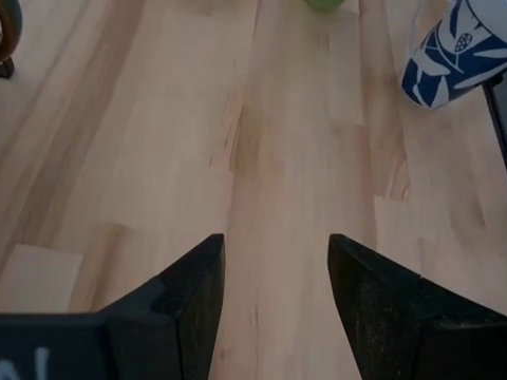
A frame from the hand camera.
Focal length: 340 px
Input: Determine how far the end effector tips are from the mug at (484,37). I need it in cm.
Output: 33.8 cm
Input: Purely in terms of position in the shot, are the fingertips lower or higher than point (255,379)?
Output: higher
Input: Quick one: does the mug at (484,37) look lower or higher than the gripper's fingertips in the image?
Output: higher
